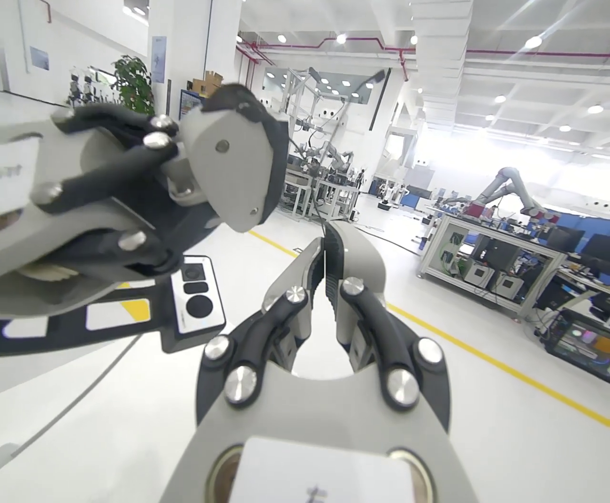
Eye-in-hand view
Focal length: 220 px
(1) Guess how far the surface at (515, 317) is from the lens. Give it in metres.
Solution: 2.60 meters
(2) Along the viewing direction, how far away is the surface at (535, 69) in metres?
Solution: 4.40 meters
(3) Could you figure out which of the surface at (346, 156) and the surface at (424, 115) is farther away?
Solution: the surface at (424, 115)
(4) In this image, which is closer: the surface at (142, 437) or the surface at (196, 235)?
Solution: the surface at (196, 235)
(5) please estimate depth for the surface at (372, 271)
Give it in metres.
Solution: 0.10 meters
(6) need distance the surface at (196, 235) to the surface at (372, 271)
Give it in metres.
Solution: 0.08 meters
